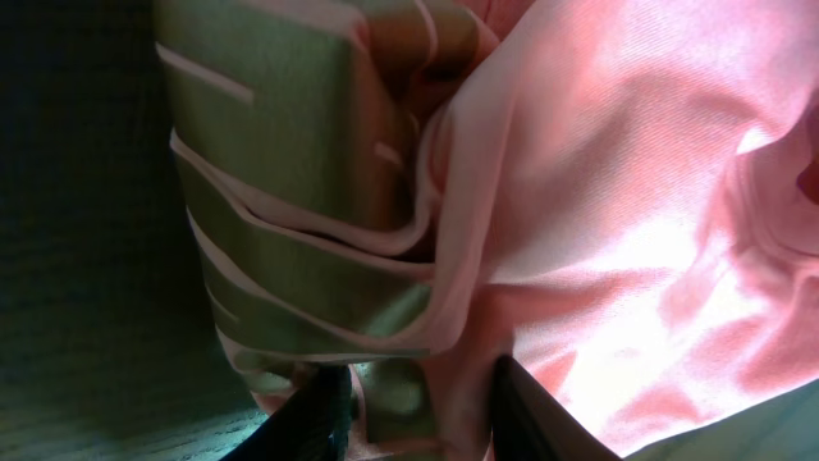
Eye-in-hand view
Operator: What is the depth gap between the gripper fingertips and the pink fabric at pixel (621, 135), along the approach direction only? Round it. Tell me briefly.
Robot: Roughly 2 cm.
Operator: How big is the sideways gap from the hand to the pink fabric at pixel (621, 135), and which way? Round it. Tell me briefly.
Robot: Something like 5 cm right.
Operator: in my own camera frame should I move up or down so I'm pointing straight at the pink fabric at pixel (621, 135)
Answer in a sentence.
Robot: Head up to aim at the pink fabric at pixel (621, 135).
